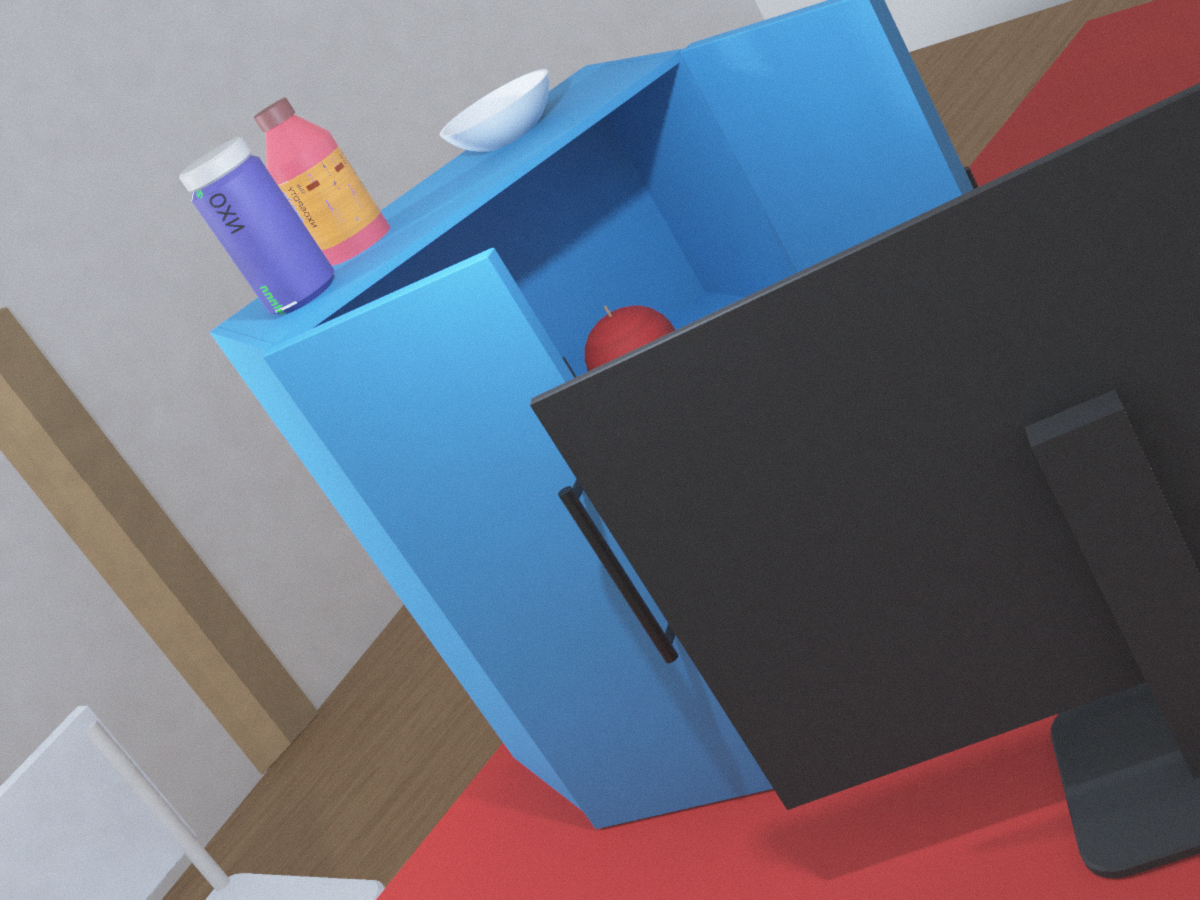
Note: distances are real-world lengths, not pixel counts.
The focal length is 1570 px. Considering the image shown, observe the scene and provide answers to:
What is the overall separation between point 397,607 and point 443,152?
1377 mm

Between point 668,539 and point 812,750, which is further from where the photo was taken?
point 812,750

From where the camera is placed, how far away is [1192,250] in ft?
2.84

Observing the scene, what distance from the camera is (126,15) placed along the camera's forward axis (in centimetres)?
391.8

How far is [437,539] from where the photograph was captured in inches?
46.31

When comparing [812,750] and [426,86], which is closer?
[812,750]

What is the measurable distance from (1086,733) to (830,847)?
0.20 metres

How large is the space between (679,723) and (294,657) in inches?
115.55

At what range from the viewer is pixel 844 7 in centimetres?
111.1

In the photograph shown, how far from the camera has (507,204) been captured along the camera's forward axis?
1391mm

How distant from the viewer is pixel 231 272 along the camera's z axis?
4041 millimetres

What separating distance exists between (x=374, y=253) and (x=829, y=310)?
0.44 metres

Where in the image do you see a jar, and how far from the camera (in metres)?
[258,227], 1.158 metres

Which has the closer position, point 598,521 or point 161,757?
point 598,521

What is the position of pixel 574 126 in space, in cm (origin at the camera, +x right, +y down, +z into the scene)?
(-2.0, -25.2, 122.2)

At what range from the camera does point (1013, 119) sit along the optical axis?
218.6 centimetres

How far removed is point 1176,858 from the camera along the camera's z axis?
96.7 centimetres

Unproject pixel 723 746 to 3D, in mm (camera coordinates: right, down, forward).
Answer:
(96, 230, 1218)

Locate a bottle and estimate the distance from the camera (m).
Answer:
(320, 183), 1.219 m
